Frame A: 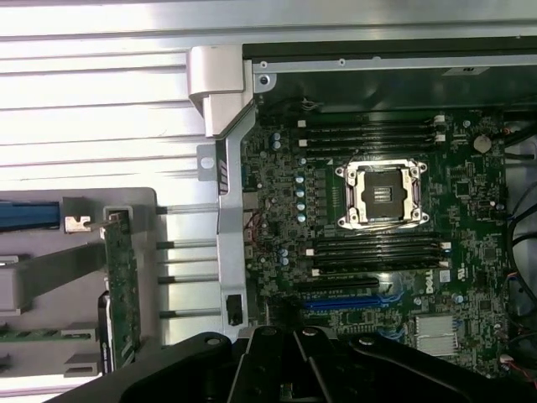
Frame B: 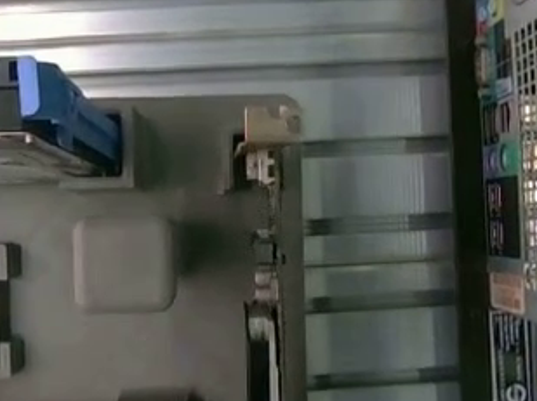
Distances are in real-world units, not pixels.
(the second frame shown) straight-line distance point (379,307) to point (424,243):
40 millimeters
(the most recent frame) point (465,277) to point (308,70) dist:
130 millimeters
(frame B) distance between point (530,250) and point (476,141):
70 millimeters
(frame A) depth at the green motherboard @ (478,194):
365 millimeters
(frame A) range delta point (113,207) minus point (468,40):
117 millimeters
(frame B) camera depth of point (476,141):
338 millimeters
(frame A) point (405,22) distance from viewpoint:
373 millimeters
